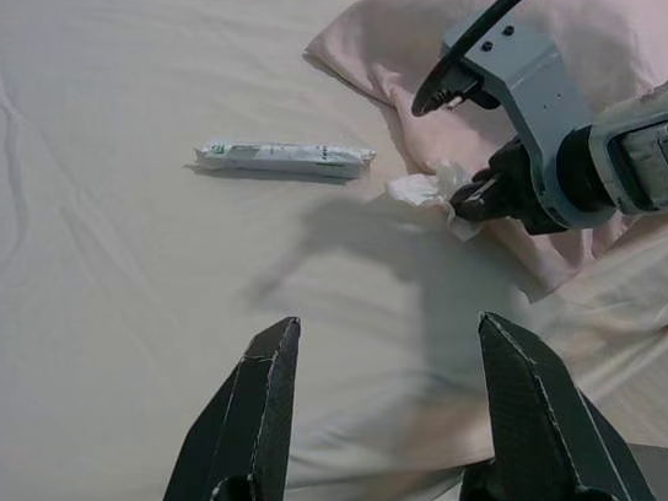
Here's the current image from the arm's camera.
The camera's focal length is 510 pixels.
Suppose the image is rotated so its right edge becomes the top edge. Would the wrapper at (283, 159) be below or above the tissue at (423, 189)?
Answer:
below
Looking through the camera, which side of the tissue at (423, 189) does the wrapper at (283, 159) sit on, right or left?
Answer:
left
